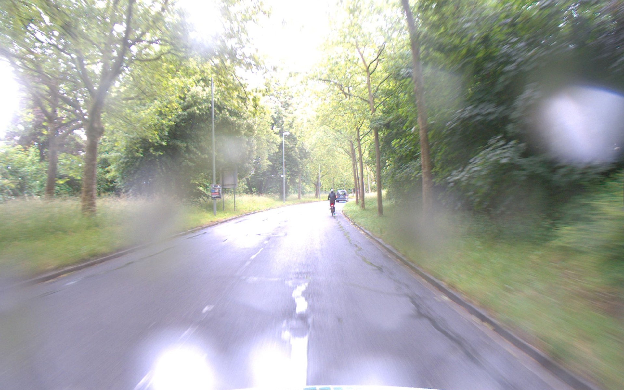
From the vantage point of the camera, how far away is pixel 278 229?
22.3 m

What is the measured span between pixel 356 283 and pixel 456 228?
7.57 meters

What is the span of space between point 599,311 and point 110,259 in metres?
11.0

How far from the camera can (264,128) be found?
5990cm

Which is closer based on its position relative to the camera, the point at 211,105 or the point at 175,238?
the point at 175,238

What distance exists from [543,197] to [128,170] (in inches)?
1161

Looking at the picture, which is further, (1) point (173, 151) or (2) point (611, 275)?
(1) point (173, 151)

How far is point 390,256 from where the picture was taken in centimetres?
1307

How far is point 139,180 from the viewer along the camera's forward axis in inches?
1386

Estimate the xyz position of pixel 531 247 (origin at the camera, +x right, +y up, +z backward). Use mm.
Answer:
(4364, -1080, -10698)

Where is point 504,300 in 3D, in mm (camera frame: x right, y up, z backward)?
(2278, -1252, -6371)

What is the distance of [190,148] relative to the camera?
35.7 metres

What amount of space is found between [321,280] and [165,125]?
2679 cm

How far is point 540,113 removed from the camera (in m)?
12.0

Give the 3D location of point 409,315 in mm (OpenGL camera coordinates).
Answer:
(1186, -1512, -6714)

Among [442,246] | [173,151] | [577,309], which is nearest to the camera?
[577,309]

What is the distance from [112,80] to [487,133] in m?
13.8

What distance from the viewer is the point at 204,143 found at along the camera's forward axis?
36.2m

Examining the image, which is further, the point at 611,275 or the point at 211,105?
the point at 211,105

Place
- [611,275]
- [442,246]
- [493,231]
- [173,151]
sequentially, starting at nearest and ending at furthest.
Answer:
[611,275] < [442,246] < [493,231] < [173,151]

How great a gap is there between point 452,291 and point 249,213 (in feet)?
108

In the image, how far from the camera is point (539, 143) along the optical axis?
13352 mm

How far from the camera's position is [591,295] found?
22.8 feet
